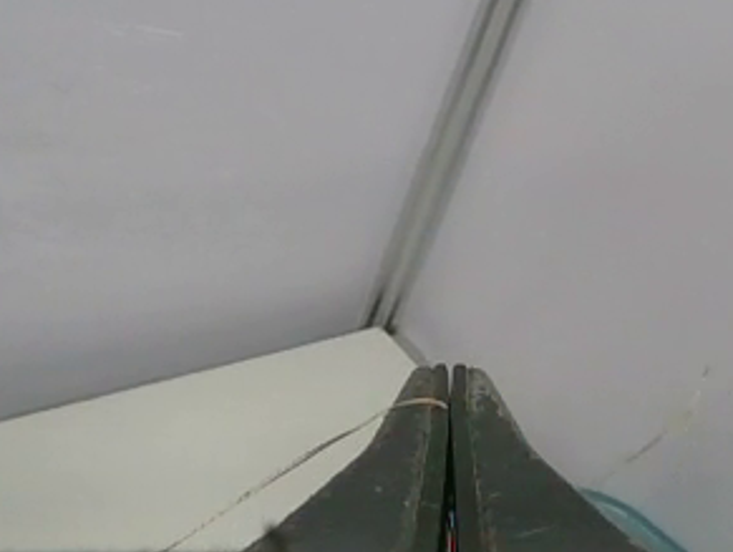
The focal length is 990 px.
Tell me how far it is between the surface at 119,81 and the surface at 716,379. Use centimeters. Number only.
53.3
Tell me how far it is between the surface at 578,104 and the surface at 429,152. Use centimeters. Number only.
18.0
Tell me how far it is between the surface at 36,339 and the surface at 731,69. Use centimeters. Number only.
62.0
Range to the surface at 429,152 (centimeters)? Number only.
100.4
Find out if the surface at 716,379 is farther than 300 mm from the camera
yes
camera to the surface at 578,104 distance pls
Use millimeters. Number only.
879
